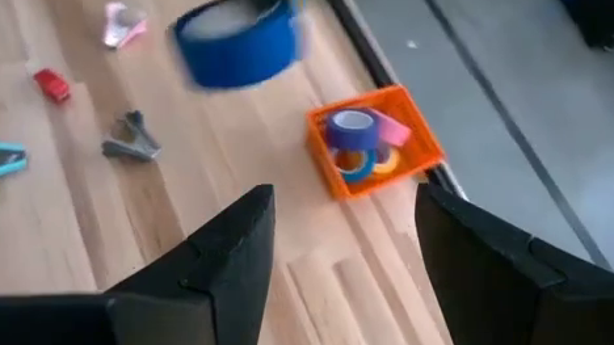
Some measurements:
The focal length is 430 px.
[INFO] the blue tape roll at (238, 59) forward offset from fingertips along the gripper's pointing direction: 3.8 in
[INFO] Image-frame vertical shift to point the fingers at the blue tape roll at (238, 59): up
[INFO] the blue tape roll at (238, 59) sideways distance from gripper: left by 1.7 in
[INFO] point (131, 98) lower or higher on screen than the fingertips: higher
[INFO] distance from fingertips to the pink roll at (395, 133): 17.0 in
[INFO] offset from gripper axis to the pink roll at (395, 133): right by 3.7 in; down by 5.4 in
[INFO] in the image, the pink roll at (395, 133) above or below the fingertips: above
